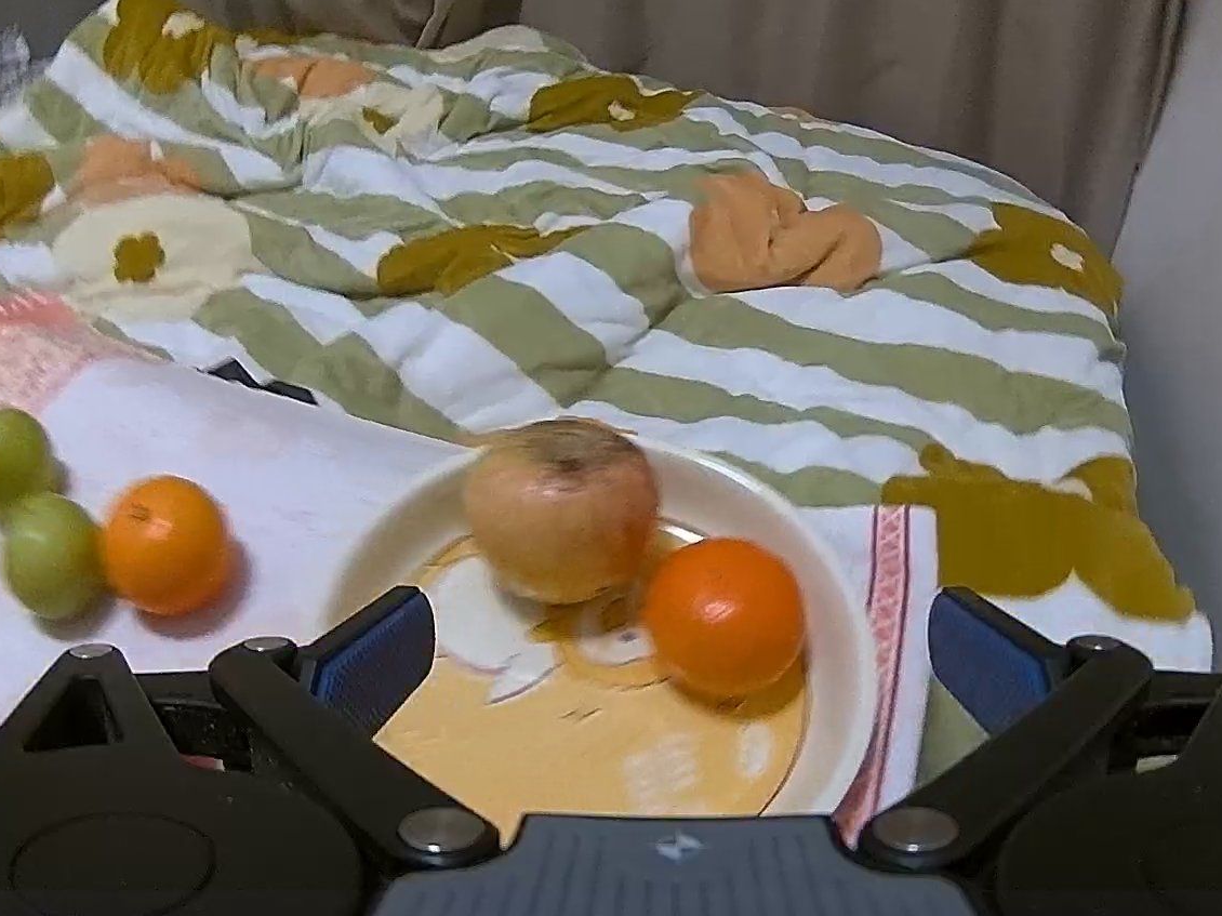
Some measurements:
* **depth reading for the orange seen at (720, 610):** 27 centimetres
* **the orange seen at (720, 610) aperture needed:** 5 centimetres
